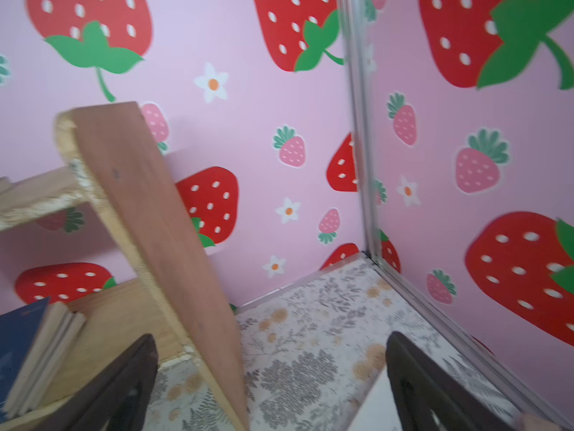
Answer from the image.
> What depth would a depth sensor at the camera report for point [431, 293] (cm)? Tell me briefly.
Close to 55.0cm.
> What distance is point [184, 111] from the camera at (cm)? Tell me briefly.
44.5cm.
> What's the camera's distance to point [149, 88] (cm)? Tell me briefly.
41.3cm.
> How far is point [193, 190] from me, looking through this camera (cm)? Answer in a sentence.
It's 50.5cm away.
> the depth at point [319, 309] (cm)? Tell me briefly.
Estimated at 56.7cm.
